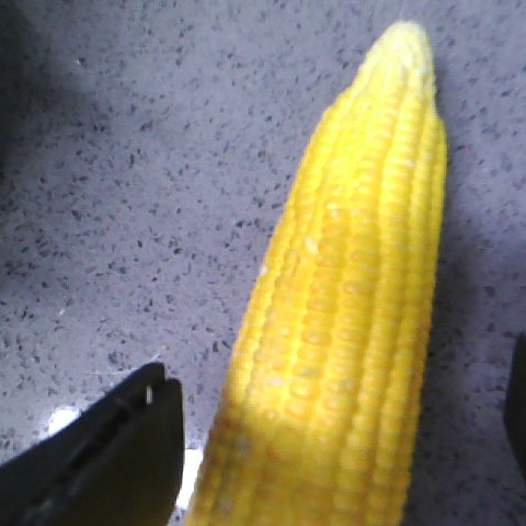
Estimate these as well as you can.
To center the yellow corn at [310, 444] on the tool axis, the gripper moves 0.7 centimetres left and 1.0 centimetres down.
